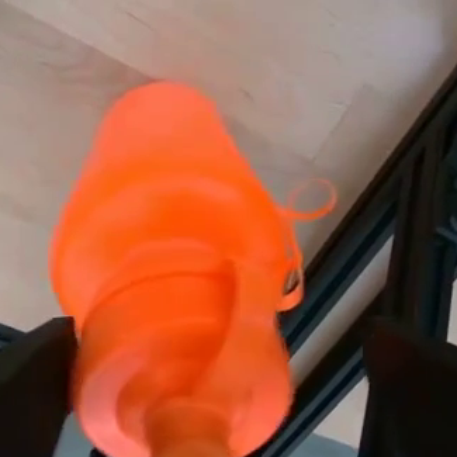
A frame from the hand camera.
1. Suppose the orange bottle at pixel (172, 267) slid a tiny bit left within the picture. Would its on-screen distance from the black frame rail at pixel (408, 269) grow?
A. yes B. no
A
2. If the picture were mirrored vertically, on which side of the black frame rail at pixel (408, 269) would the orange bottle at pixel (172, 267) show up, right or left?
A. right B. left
B
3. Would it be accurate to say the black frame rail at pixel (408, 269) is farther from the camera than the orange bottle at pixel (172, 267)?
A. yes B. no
A
